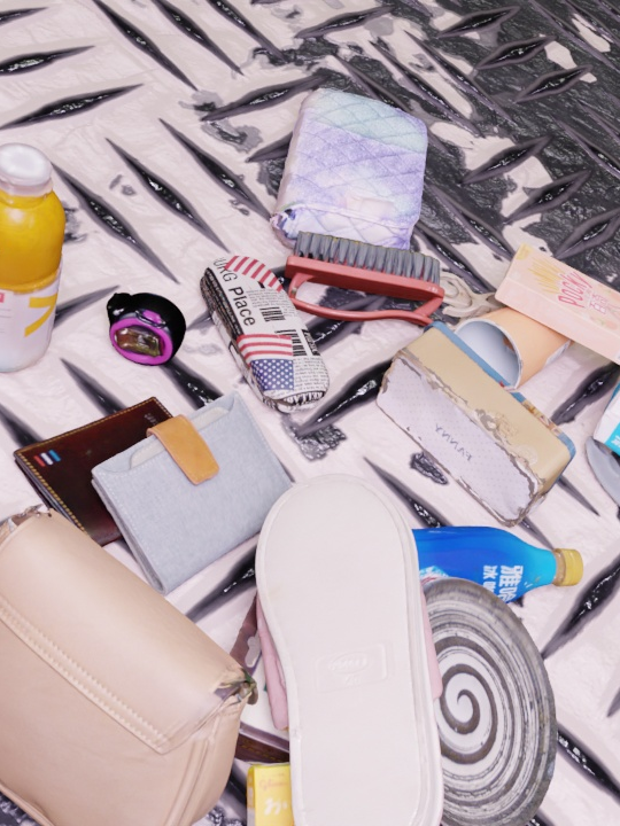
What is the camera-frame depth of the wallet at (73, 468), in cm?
77.3
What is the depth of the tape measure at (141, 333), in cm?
83.2
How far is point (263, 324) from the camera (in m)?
0.86
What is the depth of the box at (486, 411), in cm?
88.5
